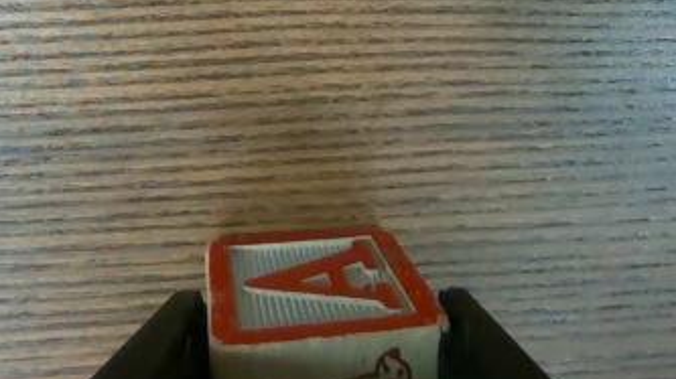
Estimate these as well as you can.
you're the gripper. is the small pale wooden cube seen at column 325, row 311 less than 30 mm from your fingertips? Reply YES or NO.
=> YES
